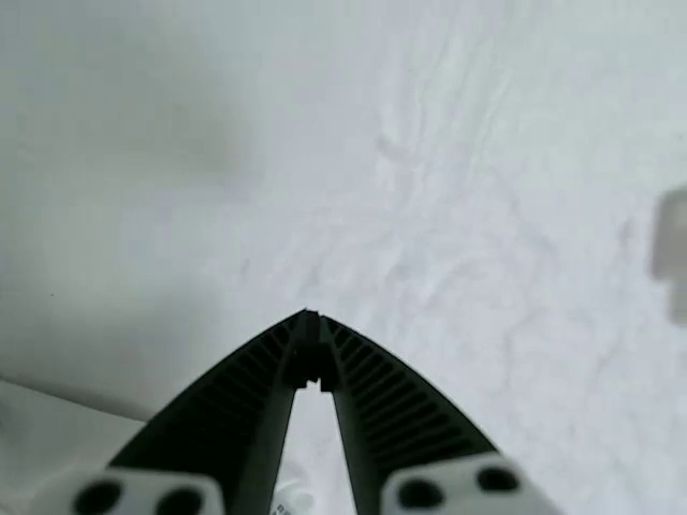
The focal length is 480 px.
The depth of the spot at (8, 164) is 16.2 cm.
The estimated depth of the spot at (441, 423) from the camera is 9.1 cm.
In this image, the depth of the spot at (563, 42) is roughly 14.6 cm.
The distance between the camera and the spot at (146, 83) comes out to 15.3 cm.
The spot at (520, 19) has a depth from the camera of 14.4 cm.
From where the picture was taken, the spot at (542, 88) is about 15.0 cm away.
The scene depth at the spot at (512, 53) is 14.7 cm.
